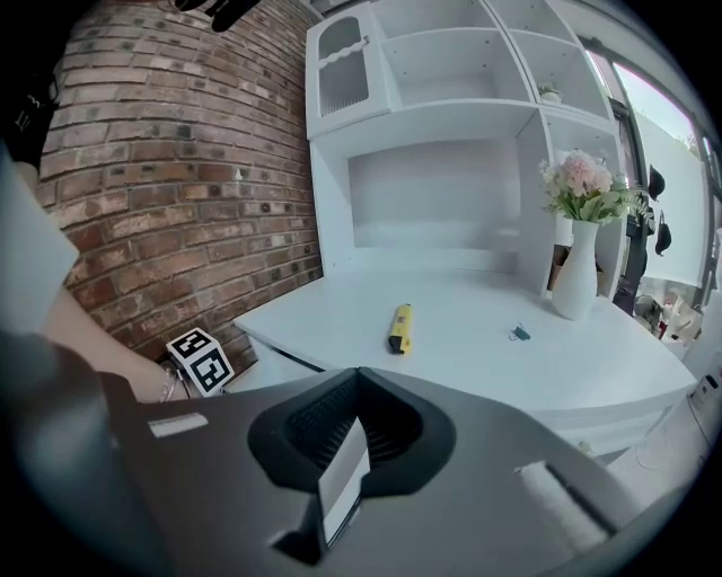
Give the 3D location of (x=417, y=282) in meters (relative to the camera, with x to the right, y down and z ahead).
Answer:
(0.180, -0.009, 0.510)

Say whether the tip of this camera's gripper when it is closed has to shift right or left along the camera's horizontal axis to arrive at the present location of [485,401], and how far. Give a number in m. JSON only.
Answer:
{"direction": "right", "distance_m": 0.064}

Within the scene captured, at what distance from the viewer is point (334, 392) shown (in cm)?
8.0

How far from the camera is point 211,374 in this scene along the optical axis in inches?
7.23

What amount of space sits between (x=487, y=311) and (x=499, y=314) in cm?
2.4

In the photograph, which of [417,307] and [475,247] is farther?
[475,247]

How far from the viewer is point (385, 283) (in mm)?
521

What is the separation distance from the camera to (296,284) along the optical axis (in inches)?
27.02

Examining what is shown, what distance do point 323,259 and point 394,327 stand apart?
438 mm

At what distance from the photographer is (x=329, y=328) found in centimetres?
30.5

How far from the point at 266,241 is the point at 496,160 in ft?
3.140

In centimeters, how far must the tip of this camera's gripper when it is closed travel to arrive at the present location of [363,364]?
12.1

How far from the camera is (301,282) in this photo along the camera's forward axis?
71.6 cm

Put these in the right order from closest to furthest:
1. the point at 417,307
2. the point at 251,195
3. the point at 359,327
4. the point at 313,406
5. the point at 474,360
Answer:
the point at 313,406
the point at 474,360
the point at 359,327
the point at 417,307
the point at 251,195

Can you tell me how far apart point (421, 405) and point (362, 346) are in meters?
0.193

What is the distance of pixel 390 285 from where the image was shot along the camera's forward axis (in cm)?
49.9

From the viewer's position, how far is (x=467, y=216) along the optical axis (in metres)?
0.622

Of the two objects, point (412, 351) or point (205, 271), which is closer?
point (412, 351)

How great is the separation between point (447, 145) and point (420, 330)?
773 millimetres

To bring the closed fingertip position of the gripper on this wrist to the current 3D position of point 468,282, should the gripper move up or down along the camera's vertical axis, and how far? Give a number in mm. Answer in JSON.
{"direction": "up", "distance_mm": 62}

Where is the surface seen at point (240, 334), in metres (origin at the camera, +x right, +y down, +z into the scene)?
(-0.386, 0.159, 0.475)

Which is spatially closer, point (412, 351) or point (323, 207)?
point (412, 351)

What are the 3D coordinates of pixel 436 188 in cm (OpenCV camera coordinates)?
(32.8, -41.7, 63.9)

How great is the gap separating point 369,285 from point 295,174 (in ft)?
1.809

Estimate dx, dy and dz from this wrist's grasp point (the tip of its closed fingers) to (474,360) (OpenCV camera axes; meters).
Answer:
(0.162, 0.049, 0.087)

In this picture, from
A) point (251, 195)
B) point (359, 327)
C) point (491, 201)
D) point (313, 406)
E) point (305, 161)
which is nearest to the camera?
point (313, 406)

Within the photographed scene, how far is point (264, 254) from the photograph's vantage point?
1.767 ft
